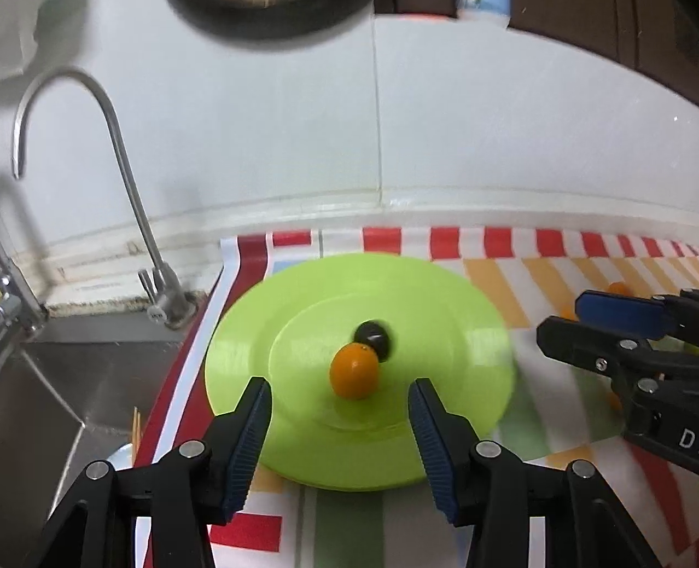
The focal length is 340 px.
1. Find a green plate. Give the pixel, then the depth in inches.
<256, 343>, 10 in
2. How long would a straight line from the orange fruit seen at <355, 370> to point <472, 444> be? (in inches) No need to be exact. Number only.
5
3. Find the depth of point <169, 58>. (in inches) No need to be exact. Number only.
10
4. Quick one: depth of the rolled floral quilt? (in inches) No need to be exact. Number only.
Not in view
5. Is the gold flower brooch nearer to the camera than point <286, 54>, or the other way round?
Not found
